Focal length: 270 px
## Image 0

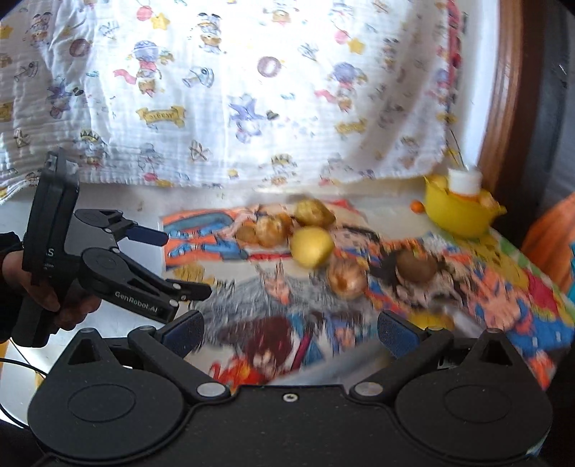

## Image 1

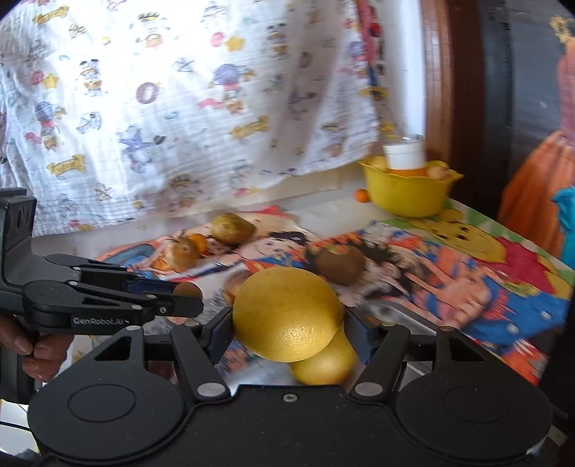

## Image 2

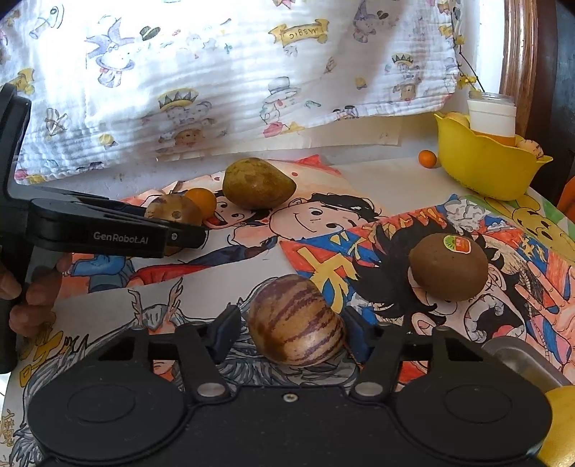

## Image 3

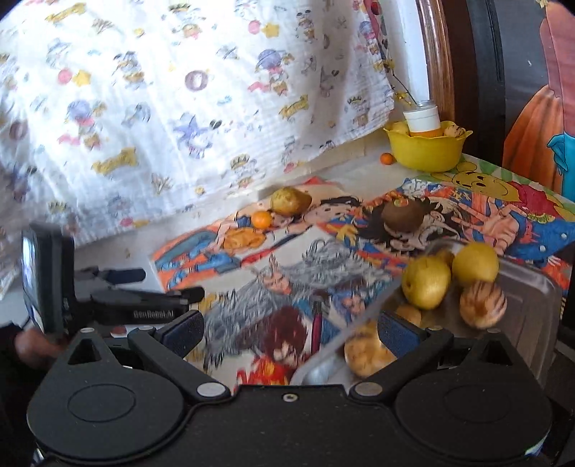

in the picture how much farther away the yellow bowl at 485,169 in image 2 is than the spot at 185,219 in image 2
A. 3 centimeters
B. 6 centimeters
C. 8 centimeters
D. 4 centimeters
C. 8 centimeters
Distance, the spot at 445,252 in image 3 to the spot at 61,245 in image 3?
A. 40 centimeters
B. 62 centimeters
A. 40 centimeters
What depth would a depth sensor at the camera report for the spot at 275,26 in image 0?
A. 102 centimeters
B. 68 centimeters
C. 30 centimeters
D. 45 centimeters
C. 30 centimeters
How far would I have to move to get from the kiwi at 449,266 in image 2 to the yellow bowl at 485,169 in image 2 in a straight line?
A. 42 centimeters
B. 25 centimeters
B. 25 centimeters
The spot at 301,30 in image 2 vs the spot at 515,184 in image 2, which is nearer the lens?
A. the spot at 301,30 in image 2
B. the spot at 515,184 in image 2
A. the spot at 301,30 in image 2
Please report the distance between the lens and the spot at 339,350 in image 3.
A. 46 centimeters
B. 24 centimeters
B. 24 centimeters
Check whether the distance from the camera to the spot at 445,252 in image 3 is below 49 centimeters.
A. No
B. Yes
B. Yes
